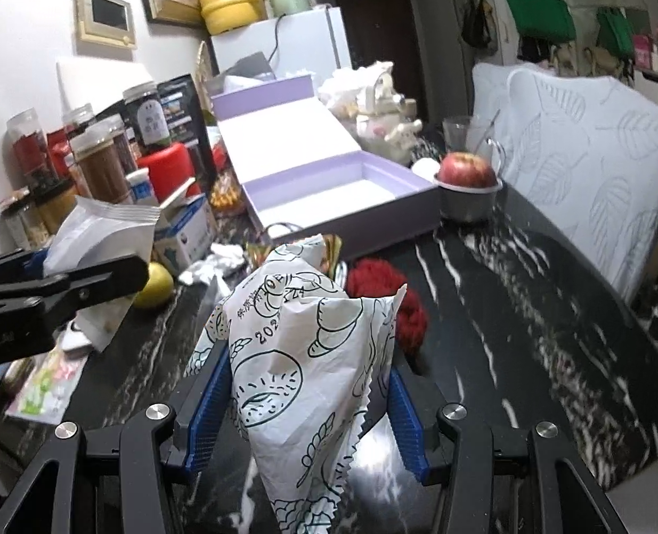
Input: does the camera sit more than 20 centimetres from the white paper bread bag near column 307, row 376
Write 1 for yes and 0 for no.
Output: 0
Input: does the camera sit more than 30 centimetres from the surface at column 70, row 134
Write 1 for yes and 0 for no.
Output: 1
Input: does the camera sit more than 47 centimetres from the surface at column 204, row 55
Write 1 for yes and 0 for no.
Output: 1
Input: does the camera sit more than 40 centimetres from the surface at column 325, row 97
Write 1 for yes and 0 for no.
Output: 1
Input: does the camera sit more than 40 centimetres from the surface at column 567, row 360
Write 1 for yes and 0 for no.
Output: 0
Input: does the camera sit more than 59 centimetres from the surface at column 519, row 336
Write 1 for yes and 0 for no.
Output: 0
